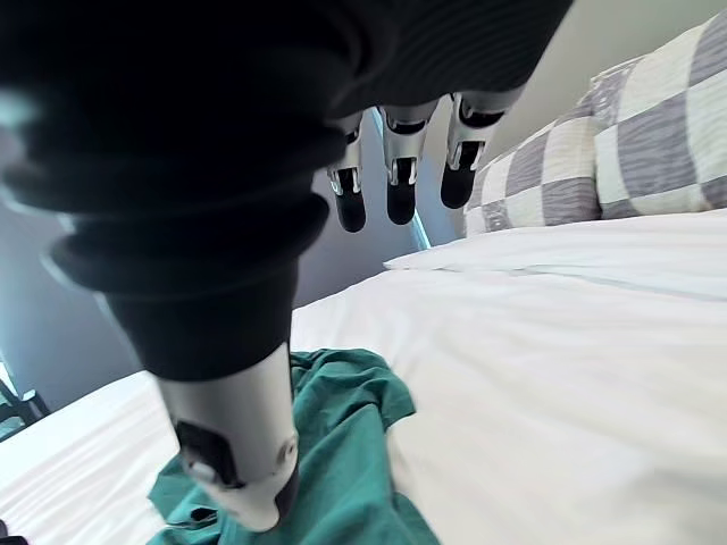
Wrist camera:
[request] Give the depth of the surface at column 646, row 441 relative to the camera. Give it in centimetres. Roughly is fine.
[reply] 20 centimeters
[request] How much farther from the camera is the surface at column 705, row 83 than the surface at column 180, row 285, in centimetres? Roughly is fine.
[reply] 54 centimeters
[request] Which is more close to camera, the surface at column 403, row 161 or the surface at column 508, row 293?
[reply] the surface at column 403, row 161
